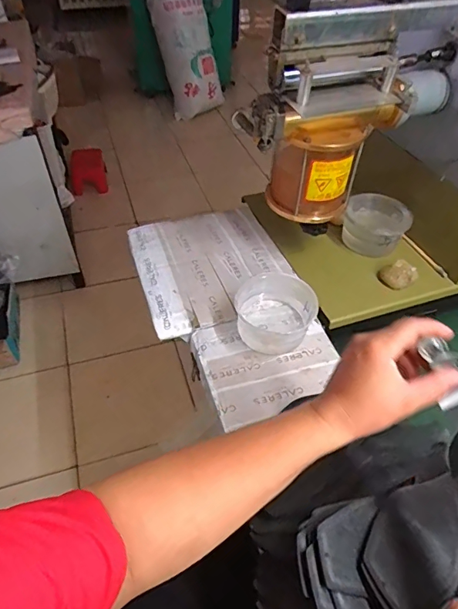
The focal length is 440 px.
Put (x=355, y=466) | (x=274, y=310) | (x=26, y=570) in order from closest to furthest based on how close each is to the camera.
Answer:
(x=26, y=570) < (x=355, y=466) < (x=274, y=310)

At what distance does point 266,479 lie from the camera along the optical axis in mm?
370

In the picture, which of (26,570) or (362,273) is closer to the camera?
(26,570)

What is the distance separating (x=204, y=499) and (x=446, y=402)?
0.742 ft

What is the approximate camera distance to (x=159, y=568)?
0.35 meters

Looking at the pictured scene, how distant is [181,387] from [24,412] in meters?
0.52

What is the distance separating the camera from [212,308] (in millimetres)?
684

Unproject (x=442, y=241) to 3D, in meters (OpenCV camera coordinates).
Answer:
(0.449, -0.133, 0.929)

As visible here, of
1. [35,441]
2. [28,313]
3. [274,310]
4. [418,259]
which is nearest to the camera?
[274,310]

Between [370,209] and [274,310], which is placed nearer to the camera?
[274,310]

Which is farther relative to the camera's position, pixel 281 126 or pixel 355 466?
pixel 281 126

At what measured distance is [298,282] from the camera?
2.162 feet

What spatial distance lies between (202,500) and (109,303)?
145.5 centimetres

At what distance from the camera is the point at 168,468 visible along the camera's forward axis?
368mm

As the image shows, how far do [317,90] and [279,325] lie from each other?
1.067 feet

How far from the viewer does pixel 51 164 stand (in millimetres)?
1502

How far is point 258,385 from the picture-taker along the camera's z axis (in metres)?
0.60

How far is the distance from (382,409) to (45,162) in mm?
1424

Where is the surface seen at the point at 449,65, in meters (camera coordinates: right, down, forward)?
(0.323, -0.352, 0.645)

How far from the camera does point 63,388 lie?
152.3 cm

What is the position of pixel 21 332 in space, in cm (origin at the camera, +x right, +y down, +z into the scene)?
(-74.9, 10.3, 158.4)

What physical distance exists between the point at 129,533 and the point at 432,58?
71.9 centimetres

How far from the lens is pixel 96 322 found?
167.7 cm
